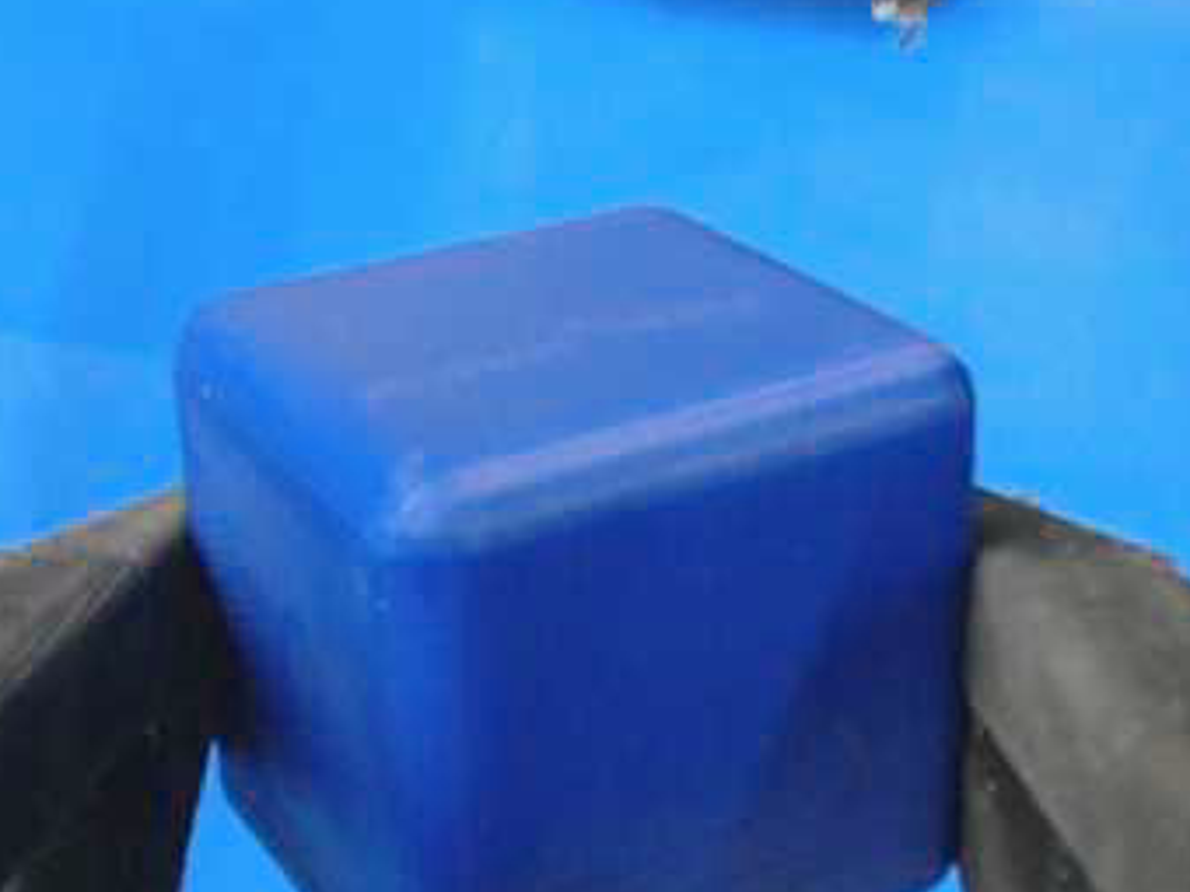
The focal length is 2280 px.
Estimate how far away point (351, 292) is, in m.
0.146
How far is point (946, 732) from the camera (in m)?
0.134
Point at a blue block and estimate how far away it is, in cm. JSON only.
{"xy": [575, 610], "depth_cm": 12.4}
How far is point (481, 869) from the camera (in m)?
0.128
